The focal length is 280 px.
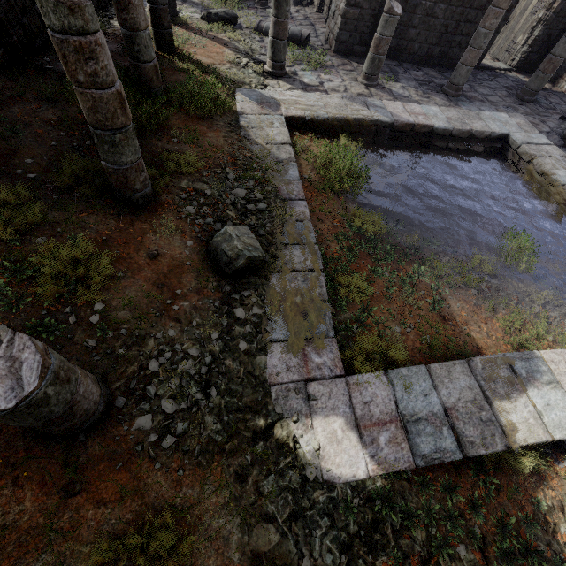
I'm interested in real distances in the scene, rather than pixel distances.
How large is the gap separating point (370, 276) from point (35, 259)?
17.3 ft

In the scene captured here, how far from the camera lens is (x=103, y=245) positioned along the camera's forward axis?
13.7 ft

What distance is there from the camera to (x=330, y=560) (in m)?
3.04

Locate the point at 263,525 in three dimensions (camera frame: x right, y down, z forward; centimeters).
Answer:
(-21, 264, 307)

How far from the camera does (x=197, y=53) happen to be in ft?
30.5

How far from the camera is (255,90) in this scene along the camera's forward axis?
821 cm

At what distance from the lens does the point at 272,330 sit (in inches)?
171

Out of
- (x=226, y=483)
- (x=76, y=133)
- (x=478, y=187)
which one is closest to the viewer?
(x=226, y=483)

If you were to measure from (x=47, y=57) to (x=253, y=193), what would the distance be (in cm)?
574

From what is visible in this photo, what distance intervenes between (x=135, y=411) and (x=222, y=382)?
1036mm

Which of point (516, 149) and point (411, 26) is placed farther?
point (411, 26)

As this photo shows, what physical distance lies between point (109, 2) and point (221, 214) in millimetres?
12810

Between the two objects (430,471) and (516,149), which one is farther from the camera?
(516,149)

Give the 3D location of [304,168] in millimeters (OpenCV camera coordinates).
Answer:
(540, -2857, 7059)

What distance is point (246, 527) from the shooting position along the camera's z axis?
9.92 ft

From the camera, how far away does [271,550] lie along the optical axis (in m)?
2.98

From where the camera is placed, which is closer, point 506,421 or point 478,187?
point 506,421

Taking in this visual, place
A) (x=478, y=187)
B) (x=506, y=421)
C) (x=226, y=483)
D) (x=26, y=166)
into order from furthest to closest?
(x=478, y=187)
(x=26, y=166)
(x=506, y=421)
(x=226, y=483)

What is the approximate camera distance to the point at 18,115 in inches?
191

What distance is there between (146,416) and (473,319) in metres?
5.72

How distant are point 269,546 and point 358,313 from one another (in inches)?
133

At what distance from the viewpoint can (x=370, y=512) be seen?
3.35 metres

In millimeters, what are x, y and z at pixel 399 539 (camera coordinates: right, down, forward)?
(1332, 2933, 3242)
